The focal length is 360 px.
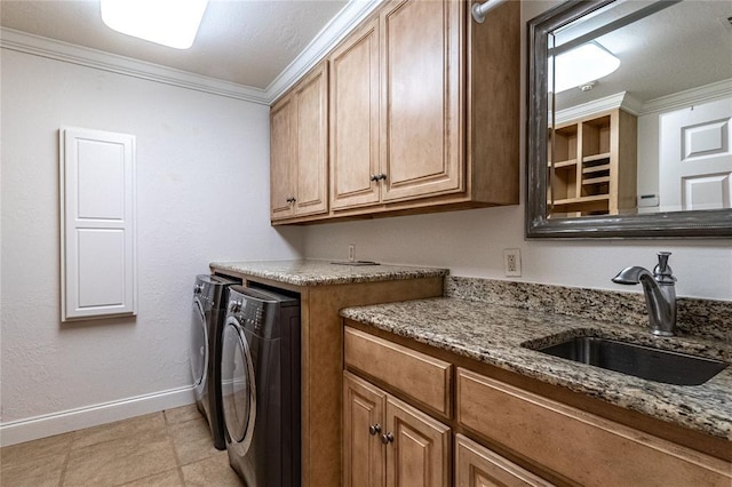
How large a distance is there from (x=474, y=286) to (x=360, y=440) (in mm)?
779

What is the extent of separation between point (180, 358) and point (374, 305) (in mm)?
1807

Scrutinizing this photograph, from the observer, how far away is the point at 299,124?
240cm

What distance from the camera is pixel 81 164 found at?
7.22 feet

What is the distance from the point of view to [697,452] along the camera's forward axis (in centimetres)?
58

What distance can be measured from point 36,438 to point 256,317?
1.81 metres

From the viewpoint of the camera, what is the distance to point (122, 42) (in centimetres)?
218

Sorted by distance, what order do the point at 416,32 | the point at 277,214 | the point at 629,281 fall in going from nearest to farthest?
the point at 629,281 < the point at 416,32 < the point at 277,214

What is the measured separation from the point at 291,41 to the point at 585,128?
1700 millimetres

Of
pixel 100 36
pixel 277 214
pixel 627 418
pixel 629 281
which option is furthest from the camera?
pixel 277 214

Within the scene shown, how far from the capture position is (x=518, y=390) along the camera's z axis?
0.82m

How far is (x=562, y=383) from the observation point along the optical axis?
0.72 metres

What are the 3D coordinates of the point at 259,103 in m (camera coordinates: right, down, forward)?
(-0.85, -1.11, 2.89)

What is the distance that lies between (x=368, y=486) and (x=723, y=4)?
70.7 inches

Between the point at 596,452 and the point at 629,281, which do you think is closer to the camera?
the point at 596,452

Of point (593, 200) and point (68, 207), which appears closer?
point (593, 200)

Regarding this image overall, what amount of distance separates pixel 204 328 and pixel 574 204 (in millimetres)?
1966

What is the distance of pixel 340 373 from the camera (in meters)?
1.44

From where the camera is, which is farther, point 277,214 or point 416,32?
point 277,214

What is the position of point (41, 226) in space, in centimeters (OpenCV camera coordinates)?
(-191, -10, 214)

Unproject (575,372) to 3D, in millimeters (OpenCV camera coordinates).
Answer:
(425, 261, 738)

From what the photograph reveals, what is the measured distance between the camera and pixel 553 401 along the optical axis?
2.49 ft

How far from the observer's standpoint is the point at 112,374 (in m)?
2.35
